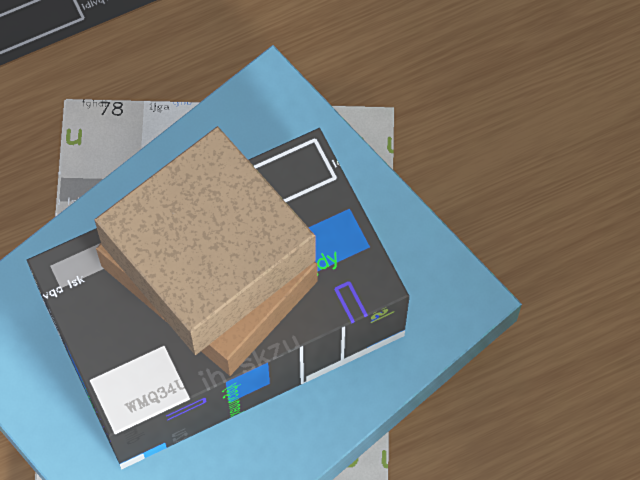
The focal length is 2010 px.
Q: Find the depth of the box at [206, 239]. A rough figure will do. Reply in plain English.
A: The depth of the box at [206, 239] is 787 millimeters.
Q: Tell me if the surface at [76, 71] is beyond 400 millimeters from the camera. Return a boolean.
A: true
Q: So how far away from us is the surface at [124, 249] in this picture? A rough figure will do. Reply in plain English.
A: The distance between the camera and the surface at [124, 249] comes out to 786 millimeters.
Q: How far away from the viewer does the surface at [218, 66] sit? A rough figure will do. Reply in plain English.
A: Measured from the camera, the surface at [218, 66] is 984 millimeters away.
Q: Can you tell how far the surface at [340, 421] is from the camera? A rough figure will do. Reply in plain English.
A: From the viewpoint of this photo, the surface at [340, 421] is 879 millimeters away.
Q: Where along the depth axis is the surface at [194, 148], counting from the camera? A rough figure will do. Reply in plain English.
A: From the viewpoint of this photo, the surface at [194, 148] is 800 millimeters away.
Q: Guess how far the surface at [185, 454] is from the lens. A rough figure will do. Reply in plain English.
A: The camera sees the surface at [185, 454] at a depth of 874 millimeters.
